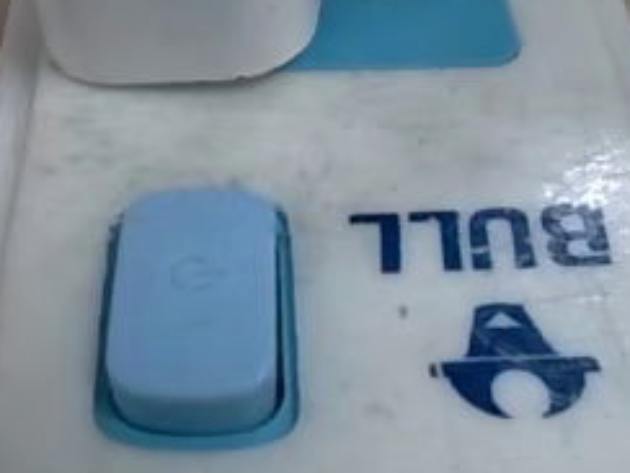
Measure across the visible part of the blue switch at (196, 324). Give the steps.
Actual span: about 1.8 cm
Opposite edges: (196, 187), (196, 448)
Span in pixels = 448 - 187 = 261 px
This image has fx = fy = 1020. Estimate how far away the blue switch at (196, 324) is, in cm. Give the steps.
Depth = focal length * actual span / span in pixels = 1020 * 1.8 / 261 = 7.0 cm
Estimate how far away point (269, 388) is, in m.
0.063
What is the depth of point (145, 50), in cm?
8.0
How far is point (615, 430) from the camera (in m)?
0.063
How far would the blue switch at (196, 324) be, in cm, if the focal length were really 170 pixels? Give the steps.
Depth = focal length * actual span / span in pixels = 170 * 1.8 / 261 = 1.2 cm
